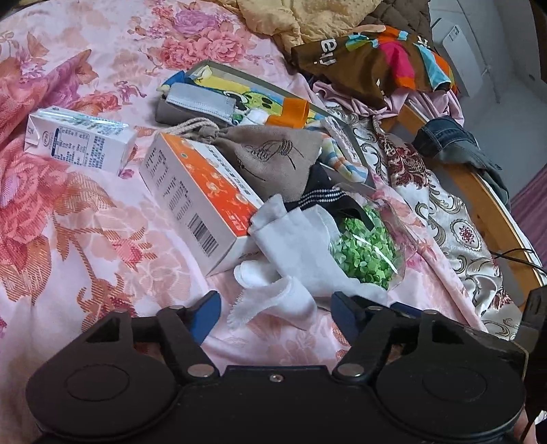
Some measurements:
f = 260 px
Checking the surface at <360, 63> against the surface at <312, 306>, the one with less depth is the surface at <312, 306>.
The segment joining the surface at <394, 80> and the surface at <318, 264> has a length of 0.640m.
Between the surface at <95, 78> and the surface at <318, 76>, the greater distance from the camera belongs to the surface at <318, 76>.
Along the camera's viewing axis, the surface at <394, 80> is 0.549m out.
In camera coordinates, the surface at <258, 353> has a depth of 0.163m.
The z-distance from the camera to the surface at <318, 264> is 0.192m.
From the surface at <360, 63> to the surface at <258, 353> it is 0.731m.
